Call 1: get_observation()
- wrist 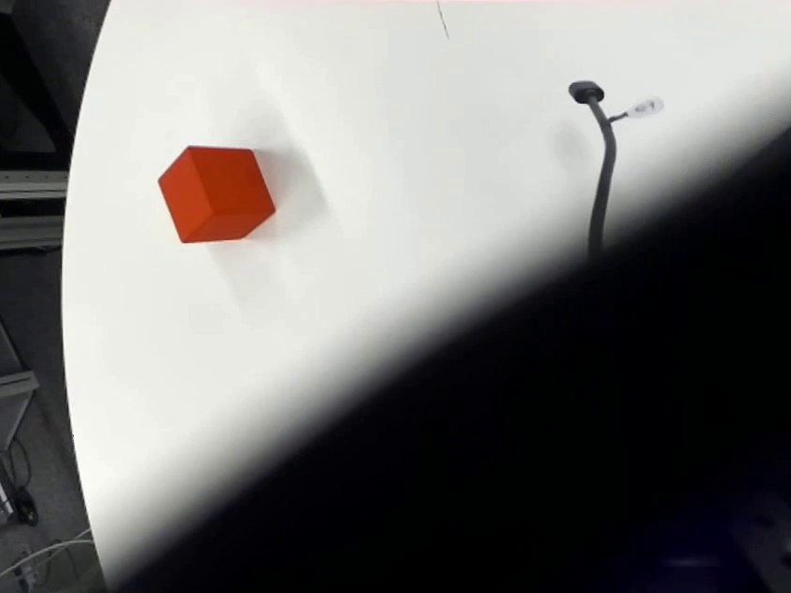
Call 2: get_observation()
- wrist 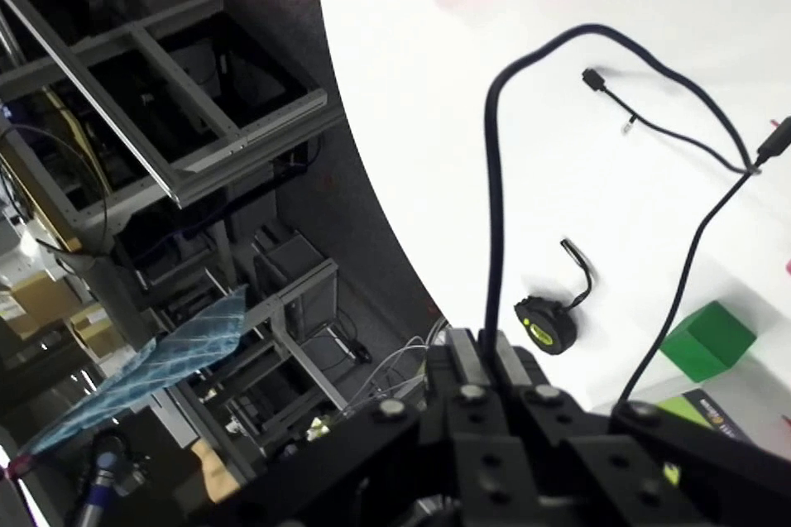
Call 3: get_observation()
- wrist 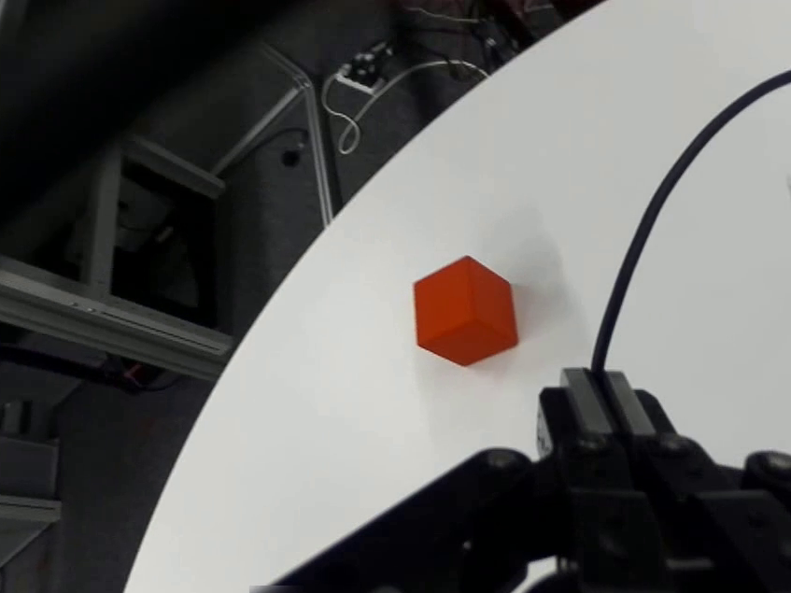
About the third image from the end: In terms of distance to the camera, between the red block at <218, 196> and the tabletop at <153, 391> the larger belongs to the tabletop.
